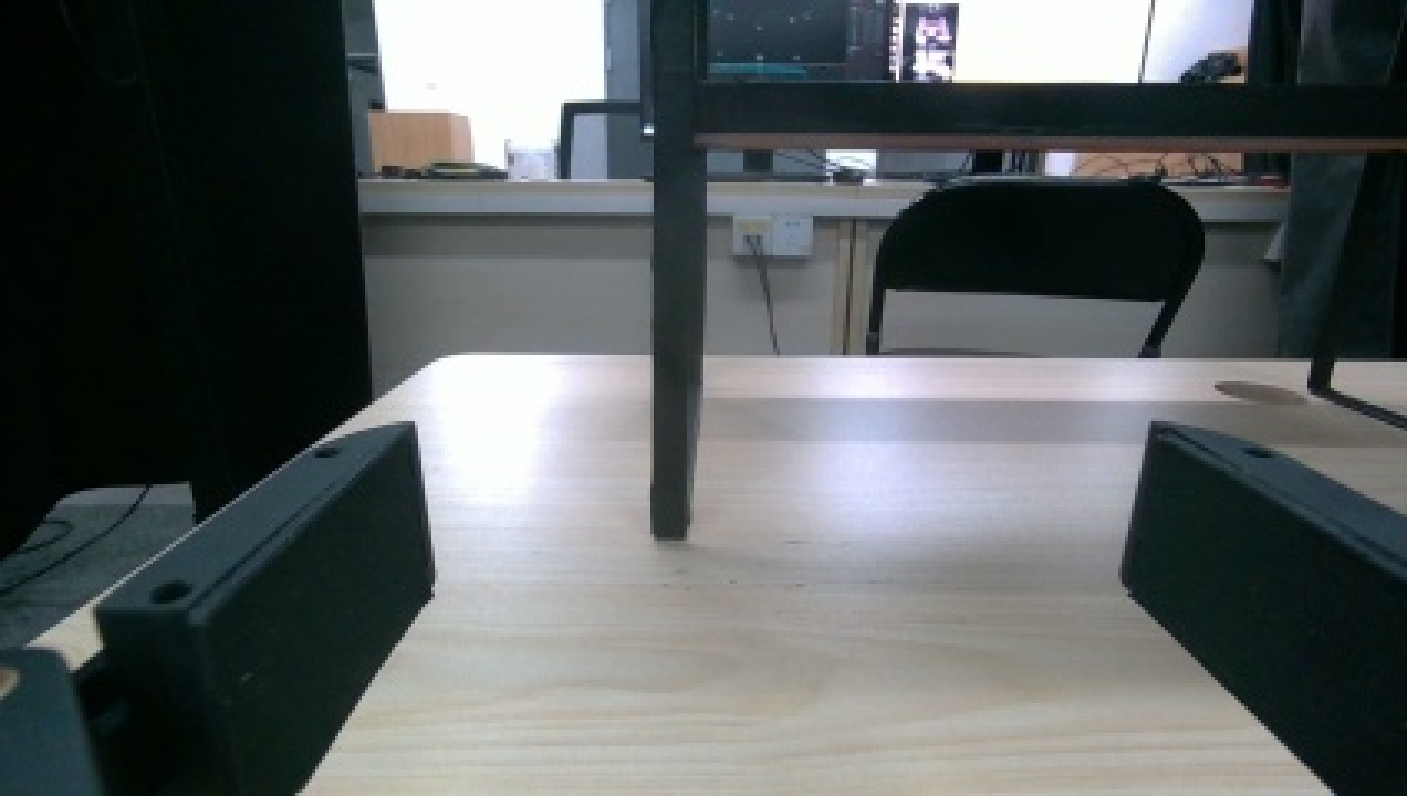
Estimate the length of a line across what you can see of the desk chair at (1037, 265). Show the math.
Real span ≈ 42.2 cm
Opposite edges: (878, 264), (1200, 268)
Span in the image = √((1200 − 878)² + (268 − 264)²) = 322 px
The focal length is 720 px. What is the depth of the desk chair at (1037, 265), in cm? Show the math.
Distance from the camera = focal length × real span ÷ span in the image = 720 × 42.2 ÷ 322 = 94.4 cm
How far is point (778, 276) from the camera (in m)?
1.44
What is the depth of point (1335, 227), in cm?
114.9
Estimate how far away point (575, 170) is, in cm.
219.4
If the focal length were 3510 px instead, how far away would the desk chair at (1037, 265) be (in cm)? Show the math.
Distance from the camera = focal length × real span ÷ span in the image = 3510 × 42.2 ÷ 322 = 460.0 cm
